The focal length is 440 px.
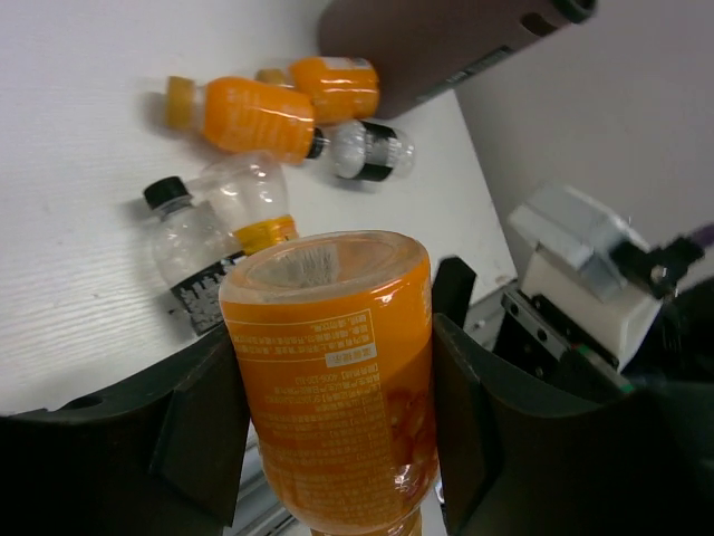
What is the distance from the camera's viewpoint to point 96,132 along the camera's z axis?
0.315 metres

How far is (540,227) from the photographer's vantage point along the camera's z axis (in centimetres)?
17.4

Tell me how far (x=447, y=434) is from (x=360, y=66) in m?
0.406

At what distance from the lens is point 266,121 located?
349mm

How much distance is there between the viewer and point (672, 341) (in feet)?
0.701

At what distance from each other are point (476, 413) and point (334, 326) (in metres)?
0.035

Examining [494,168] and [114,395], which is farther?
[494,168]

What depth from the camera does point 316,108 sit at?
16.34 inches

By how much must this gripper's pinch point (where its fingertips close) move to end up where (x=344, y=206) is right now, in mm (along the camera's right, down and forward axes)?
(-11, -90, 322)

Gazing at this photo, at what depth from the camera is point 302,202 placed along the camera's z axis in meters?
0.434

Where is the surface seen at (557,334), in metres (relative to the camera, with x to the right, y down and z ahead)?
(0.094, 0.029, 0.207)

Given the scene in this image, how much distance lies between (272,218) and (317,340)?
0.263m

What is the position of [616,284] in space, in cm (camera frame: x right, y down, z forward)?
(9.7, 0.4, 16.4)

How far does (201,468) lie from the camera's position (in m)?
0.093

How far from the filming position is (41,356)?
266 mm

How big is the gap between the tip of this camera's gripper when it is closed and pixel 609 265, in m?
0.101

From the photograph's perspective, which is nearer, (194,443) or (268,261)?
(194,443)

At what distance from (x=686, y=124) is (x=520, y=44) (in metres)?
0.297

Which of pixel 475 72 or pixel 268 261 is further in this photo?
pixel 475 72

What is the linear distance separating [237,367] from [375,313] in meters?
0.044

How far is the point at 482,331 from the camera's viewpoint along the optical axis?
607 millimetres

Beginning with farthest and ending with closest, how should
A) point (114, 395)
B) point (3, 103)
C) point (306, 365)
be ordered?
point (3, 103) > point (306, 365) > point (114, 395)

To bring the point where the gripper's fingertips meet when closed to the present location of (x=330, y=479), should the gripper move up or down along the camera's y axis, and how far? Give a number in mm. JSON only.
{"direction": "down", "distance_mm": 35}

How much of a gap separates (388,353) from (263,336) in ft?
0.097

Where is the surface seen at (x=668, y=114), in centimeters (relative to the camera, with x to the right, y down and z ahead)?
(40.0, -20.6, 55.8)

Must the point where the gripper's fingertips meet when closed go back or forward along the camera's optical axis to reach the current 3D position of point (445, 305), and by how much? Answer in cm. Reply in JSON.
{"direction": "forward", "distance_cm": 9.0}

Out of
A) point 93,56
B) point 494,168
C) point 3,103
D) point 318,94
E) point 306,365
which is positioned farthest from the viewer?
point 494,168
